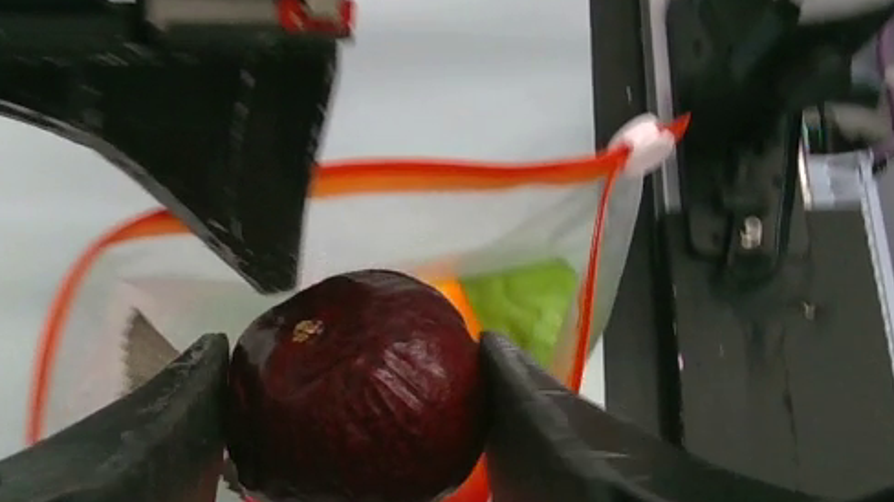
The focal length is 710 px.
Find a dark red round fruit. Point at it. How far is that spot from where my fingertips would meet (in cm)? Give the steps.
Where the fingertips would meet: pixel (349, 345), depth ≈ 14.9 cm
Dark red round fruit: pixel (356, 381), depth ≈ 11.7 cm
Forward = object depth - fingertip depth = 11.7 - 14.9 = -3.2 cm
Right of the fingertips ≈ 0.1 cm
Down from the fingertips ≈ 0.2 cm
Total distance = sqrt(forward^2 + right^2 + down^2) = sqrt((-3.2)^2 + 0.1^2 + 0.2^2) = 3.2 cm
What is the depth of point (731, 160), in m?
0.437
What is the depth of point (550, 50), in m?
0.504
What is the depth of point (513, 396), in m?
0.108
